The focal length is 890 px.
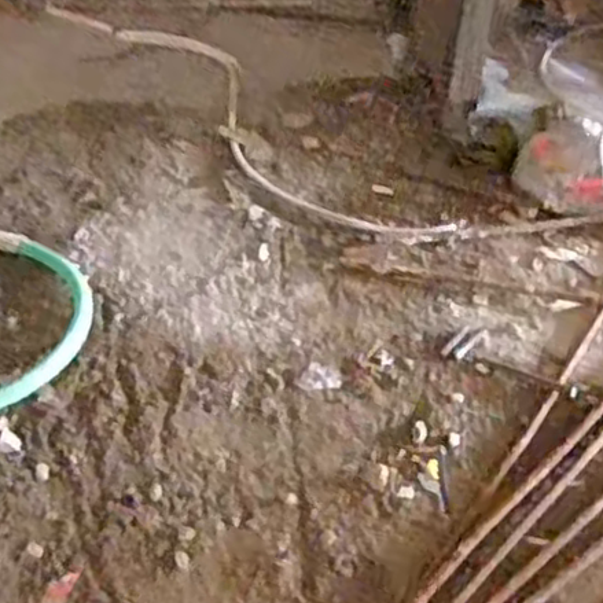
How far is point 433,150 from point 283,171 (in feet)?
0.63

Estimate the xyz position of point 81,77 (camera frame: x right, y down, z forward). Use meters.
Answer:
(-0.303, -0.307, 1.273)

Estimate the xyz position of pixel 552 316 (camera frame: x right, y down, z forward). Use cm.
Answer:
(26.1, 1.6, 91.8)

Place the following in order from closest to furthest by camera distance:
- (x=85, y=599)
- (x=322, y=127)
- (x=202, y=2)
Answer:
(x=85, y=599)
(x=322, y=127)
(x=202, y=2)

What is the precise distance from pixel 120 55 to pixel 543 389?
812 mm

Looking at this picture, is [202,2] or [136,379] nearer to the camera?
[136,379]

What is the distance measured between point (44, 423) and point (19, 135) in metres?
0.50

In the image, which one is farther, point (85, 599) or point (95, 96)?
point (95, 96)

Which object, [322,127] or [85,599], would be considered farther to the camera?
[322,127]

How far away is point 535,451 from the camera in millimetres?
780

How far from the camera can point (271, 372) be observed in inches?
33.62

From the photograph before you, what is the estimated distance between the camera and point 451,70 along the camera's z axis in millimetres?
1096

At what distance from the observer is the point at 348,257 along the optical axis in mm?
987

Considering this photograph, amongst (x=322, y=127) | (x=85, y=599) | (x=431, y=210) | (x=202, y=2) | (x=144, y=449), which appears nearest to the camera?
(x=85, y=599)

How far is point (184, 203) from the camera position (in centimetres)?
104.8

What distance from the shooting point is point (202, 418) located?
81.4 cm

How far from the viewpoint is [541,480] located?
75.6cm

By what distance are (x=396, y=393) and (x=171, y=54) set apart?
0.72 m

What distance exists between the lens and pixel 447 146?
111.8 cm

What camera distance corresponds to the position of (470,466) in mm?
770

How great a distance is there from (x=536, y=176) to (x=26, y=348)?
0.60m

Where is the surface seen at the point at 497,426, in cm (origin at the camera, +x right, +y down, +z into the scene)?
(18.0, 11.5, 80.3)

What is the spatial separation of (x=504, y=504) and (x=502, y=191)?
46.2 cm
